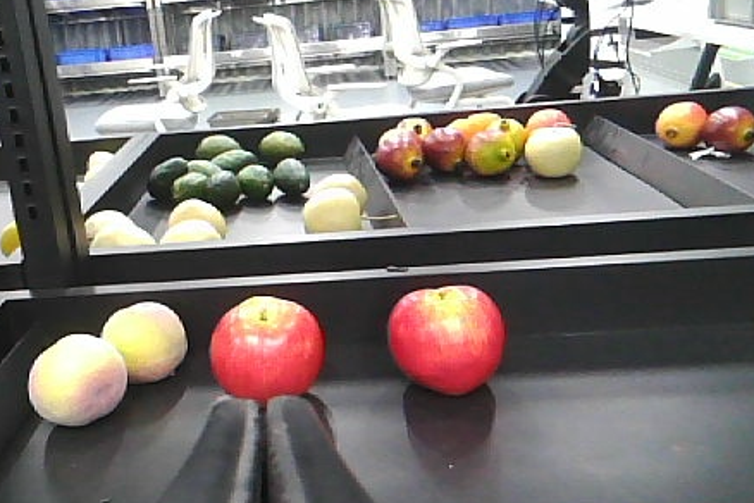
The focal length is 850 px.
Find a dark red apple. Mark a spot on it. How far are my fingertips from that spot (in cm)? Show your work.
Where the fingertips would meet: at (258, 462), depth ~ 12.0 cm
Dark red apple: at (729, 130), depth ~ 133.0 cm
Ahead = object depth - fingertip depth = 133.0 - 12.0 = 121.0 cm
Right of the fingertips ~ 72.9 cm
Down from the fingertips ~ -21.6 cm
Distance = sqrt(ahead**2 + right**2 + down**2) = sqrt(121.0**2 + 72.9**2 + (-21.6)**2) = 142.9 cm
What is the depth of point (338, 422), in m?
0.704
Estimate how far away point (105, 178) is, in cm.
130.5
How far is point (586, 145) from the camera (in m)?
1.518
